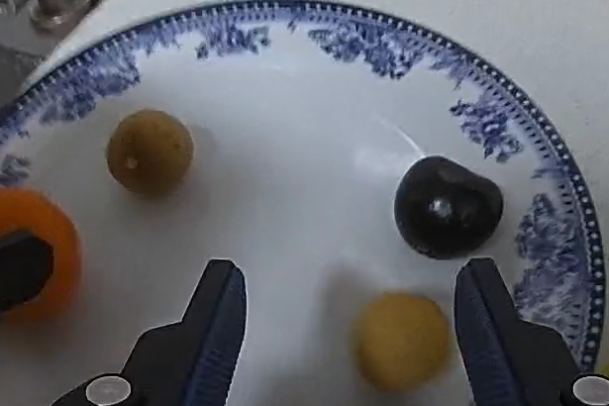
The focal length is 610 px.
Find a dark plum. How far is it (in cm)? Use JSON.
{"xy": [448, 208], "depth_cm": 16.4}
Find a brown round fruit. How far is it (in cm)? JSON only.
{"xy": [149, 153], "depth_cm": 18.4}
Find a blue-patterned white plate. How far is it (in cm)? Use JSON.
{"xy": [550, 223], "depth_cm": 17.2}
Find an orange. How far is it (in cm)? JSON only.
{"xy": [19, 212], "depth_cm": 15.5}
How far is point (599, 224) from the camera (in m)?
0.184
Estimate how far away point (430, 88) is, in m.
0.215
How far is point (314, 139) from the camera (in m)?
0.209
